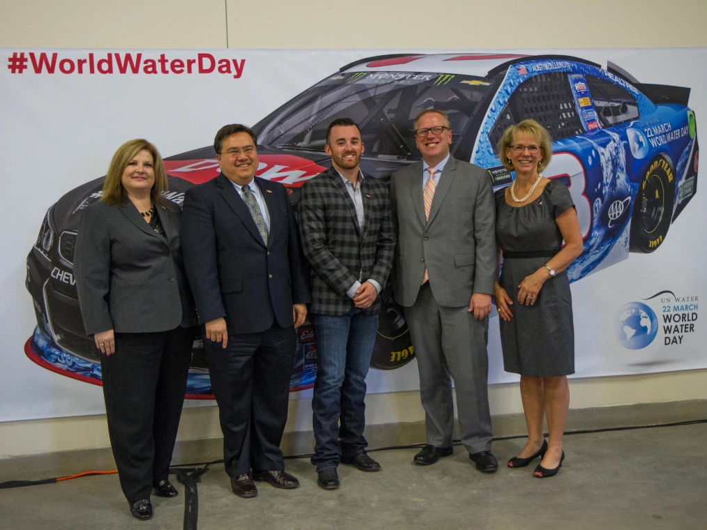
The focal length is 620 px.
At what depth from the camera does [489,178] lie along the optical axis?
9.39ft

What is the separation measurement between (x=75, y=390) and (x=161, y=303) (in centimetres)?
94

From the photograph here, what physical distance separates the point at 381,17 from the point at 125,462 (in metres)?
2.45

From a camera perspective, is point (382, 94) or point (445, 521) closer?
point (445, 521)

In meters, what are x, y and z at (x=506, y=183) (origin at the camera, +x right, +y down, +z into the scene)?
(0.79, -0.42, 3.20)

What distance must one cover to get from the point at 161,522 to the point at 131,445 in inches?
12.9

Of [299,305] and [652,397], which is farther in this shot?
[652,397]

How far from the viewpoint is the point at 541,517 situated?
2.40 m

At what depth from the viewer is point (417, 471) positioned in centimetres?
289

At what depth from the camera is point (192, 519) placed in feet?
8.07

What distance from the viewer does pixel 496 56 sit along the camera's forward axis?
3.25m

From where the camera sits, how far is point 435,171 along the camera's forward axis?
2.88 metres

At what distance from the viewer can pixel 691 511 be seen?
244 centimetres

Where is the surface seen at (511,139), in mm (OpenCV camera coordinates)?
(710, -562, 2775)

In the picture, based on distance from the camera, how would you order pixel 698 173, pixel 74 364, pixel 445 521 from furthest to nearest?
pixel 698 173 > pixel 74 364 > pixel 445 521

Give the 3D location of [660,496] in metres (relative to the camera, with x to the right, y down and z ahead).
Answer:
(1.27, 0.96, 2.57)

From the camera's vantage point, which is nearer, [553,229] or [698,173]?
[553,229]

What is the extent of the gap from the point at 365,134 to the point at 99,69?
1.32 meters

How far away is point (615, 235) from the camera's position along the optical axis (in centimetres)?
339

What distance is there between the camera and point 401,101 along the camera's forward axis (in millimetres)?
3170

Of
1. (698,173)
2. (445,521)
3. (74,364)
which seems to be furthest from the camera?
(698,173)

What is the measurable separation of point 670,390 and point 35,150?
3.60 m

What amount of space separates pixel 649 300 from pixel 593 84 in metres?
1.23
